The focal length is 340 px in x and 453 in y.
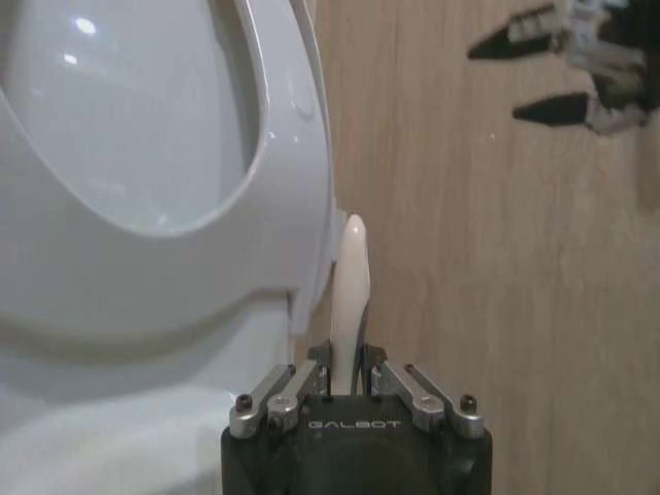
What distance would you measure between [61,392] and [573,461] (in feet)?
1.987

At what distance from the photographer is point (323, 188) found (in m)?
0.375

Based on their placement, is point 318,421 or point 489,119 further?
point 489,119

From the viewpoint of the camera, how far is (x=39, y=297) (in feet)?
0.694

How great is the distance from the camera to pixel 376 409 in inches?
4.62

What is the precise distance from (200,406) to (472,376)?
456 millimetres

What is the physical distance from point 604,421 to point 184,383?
1.750ft

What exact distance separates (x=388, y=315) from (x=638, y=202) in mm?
411

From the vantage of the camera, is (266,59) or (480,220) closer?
(266,59)

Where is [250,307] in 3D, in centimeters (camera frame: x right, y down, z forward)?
(-8.1, 4.2, 32.3)

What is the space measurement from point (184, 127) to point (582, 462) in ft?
1.998

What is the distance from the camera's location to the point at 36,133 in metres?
0.257

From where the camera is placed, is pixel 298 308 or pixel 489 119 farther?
pixel 489 119

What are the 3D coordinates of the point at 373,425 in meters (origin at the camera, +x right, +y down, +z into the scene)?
(0.013, 0.043, 0.109)

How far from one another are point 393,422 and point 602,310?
1.627ft

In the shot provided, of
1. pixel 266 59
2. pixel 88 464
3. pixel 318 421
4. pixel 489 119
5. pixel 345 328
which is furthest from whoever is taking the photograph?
pixel 489 119

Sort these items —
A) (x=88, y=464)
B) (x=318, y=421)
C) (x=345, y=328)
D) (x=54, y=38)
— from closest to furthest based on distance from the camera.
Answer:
(x=318, y=421) → (x=345, y=328) → (x=88, y=464) → (x=54, y=38)

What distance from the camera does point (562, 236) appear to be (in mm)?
494

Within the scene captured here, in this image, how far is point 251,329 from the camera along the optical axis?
32.7 cm

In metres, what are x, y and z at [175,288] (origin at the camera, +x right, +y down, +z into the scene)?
(-0.126, 0.023, 0.265)

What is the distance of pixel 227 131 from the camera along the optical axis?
0.368 metres

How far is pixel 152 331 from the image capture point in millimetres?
266

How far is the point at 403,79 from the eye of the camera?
2.268 feet
